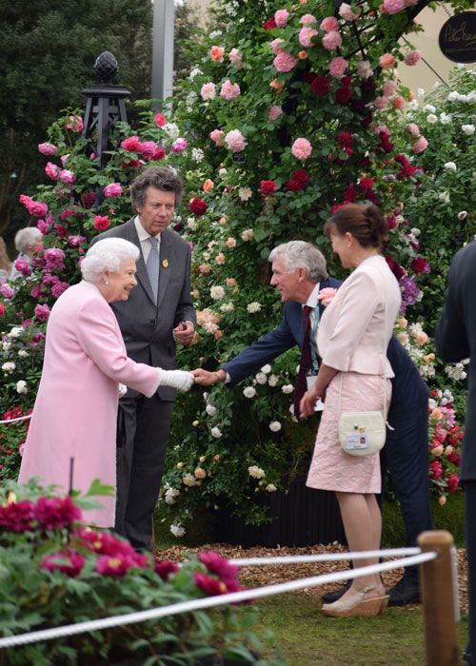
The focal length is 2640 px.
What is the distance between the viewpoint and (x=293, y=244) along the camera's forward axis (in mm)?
12437

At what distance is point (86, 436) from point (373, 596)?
1.71 metres

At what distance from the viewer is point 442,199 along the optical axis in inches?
739

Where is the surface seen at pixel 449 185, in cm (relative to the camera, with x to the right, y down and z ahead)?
(153, -107, 1908)

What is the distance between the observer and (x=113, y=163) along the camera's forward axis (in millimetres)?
17453

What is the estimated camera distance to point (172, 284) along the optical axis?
1309 cm

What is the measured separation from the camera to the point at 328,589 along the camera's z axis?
43.6 feet

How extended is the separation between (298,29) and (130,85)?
43047 millimetres

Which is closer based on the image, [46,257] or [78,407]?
[78,407]

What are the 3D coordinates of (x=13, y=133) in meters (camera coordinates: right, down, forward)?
(-4.69, -4.17, 55.22)

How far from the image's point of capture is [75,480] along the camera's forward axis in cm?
1089

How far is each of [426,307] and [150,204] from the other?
6703 mm

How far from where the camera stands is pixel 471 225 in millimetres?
19219

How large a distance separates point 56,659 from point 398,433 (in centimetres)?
632

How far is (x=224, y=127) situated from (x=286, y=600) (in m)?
3.96

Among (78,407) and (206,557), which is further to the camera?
(78,407)

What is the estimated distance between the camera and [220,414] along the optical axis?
50.2 ft

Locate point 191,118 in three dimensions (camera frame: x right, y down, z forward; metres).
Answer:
(-0.29, -1.36, 16.69)

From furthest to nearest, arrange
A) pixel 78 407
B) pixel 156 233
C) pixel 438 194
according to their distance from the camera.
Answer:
1. pixel 438 194
2. pixel 156 233
3. pixel 78 407

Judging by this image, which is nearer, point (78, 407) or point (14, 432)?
point (78, 407)

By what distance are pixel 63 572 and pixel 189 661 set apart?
0.37 metres

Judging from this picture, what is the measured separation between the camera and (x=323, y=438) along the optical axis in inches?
462

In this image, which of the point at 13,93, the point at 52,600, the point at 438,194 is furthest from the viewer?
the point at 13,93
